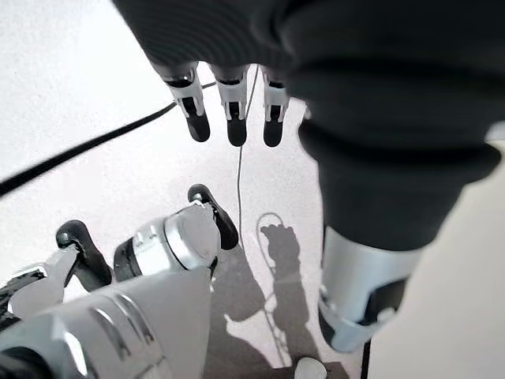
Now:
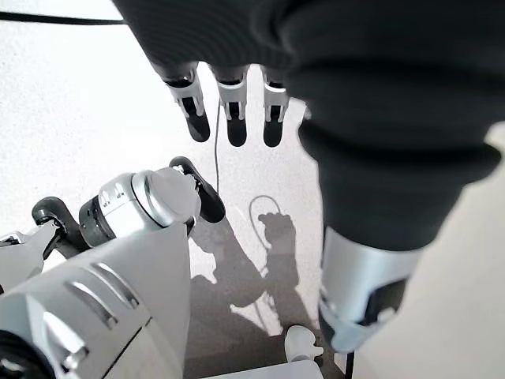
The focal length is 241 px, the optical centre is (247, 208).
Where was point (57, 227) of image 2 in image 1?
[77, 252]
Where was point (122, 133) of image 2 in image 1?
[144, 162]
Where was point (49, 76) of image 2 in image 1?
[80, 109]
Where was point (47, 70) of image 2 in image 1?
[79, 103]
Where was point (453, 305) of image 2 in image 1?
[470, 346]
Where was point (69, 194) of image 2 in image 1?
[90, 218]
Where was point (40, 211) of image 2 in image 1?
[64, 234]
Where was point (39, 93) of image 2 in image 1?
[70, 124]
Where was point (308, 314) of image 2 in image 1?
[318, 347]
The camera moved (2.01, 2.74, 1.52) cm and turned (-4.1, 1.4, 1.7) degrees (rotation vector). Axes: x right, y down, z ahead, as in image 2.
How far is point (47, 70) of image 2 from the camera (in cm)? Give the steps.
Match in image 1: (79, 103)
Lens distortion: too large to triangulate
Estimated depth ≈ 58.1 cm
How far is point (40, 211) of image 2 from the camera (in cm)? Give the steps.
Match in image 1: (64, 234)
Lens distortion: too large to triangulate
Estimated depth ≈ 58.4 cm
